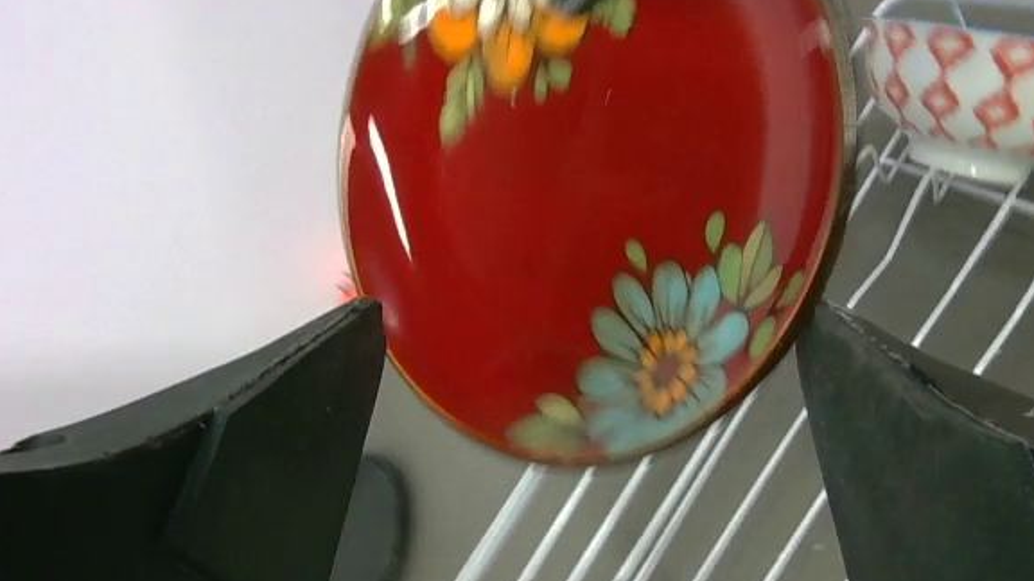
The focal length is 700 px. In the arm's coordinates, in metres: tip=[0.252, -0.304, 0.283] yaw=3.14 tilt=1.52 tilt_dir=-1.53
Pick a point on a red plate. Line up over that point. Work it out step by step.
Red plate: pixel (596, 201)
Spot straight below the gripper: (678, 362)
Gap right in the image ≈ -0.009 m
Gap up in the image ≈ 0.043 m
Image right, in the arm's axes = (cos(yaw), sin(yaw)) = (cos(3.14), sin(3.14)) = (-1.000, 0.002)
Image up, in the arm's axes = (-sin(yaw), cos(yaw)) = (-0.002, -1.000)
Move = gap right · image right + gap up · image up = -0.009 · (-1.000, 0.002) + 0.043 · (-0.002, -1.000) = (0.009, -0.043) m
Goal = tip + move = (0.252, -0.304) + (0.009, -0.043) = (0.261, -0.347) m
Distance to move = √(0.009² + (-0.043)²) = 0.044 m
Already lined up (within 0.02 m)? 0.044 ≥ 0.02, so no
